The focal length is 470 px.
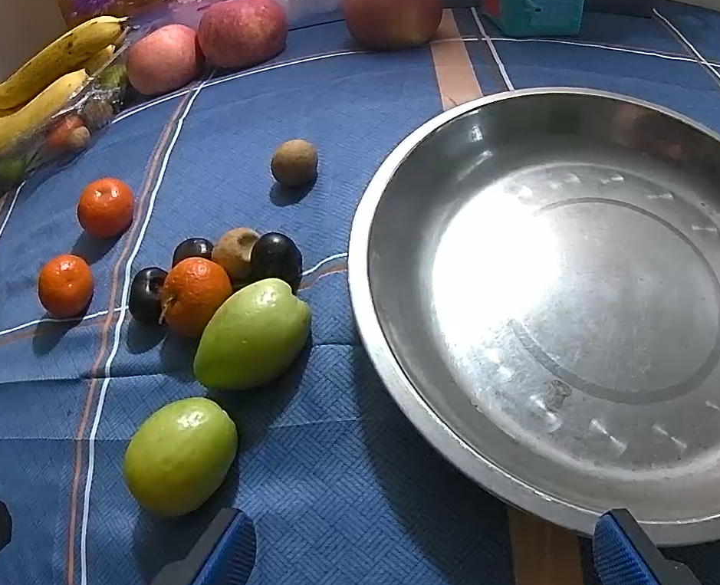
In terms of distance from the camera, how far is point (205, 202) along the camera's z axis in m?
0.273

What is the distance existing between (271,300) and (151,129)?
0.254m

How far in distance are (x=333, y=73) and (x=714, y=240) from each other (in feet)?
0.900

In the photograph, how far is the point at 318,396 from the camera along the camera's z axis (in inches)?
7.27

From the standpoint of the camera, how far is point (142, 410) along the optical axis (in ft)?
0.663

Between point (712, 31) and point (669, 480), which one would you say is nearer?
point (669, 480)

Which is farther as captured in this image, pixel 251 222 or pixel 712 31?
pixel 712 31

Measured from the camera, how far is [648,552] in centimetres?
7.1

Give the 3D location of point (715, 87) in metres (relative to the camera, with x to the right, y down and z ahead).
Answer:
(0.271, -0.186, 0.274)

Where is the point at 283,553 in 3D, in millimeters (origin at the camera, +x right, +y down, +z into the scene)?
(-31, 95, 154)

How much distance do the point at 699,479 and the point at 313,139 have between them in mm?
269

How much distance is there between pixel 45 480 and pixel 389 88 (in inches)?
12.19

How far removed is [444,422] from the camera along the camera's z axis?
14.2 cm

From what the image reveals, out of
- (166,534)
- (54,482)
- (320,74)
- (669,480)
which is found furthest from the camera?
(320,74)

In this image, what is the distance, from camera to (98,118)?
0.365 m

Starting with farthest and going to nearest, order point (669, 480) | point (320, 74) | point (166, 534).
1. point (320, 74)
2. point (166, 534)
3. point (669, 480)

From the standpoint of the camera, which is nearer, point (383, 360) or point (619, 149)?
point (383, 360)

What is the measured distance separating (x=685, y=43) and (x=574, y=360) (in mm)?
372

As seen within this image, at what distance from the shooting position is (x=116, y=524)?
0.566 feet

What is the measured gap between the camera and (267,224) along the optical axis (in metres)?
0.251

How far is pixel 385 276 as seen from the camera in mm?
188

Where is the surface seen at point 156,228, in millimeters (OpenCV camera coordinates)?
(-126, -44, 272)

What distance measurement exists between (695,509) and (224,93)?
0.396 meters
